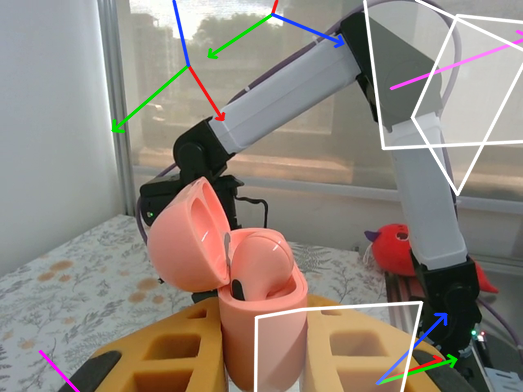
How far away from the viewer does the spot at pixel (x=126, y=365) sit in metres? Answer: The depth of the spot at pixel (x=126, y=365) is 0.062 m.
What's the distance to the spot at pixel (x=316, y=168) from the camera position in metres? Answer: The spot at pixel (x=316, y=168) has a depth from the camera of 0.815 m.
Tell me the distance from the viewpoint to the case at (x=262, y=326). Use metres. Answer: The camera sees the case at (x=262, y=326) at a depth of 0.067 m.
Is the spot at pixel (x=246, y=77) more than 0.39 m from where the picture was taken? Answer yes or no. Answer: Yes
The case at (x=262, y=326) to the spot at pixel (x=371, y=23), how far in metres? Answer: The distance from the case at (x=262, y=326) to the spot at pixel (x=371, y=23) is 0.345 m.
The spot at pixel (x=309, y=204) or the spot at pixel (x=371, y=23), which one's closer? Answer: When the spot at pixel (x=371, y=23) and the spot at pixel (x=309, y=204) are compared by distance to the camera, the closer is the spot at pixel (x=371, y=23).
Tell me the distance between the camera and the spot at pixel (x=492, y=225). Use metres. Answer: The camera sees the spot at pixel (x=492, y=225) at a depth of 0.723 m.
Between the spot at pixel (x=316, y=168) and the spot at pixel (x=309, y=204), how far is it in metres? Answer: In the real scene, the spot at pixel (x=309, y=204) and the spot at pixel (x=316, y=168) are separated by 0.095 m, point to point.
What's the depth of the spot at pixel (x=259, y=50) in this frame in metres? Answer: The spot at pixel (x=259, y=50) has a depth from the camera of 0.749 m.
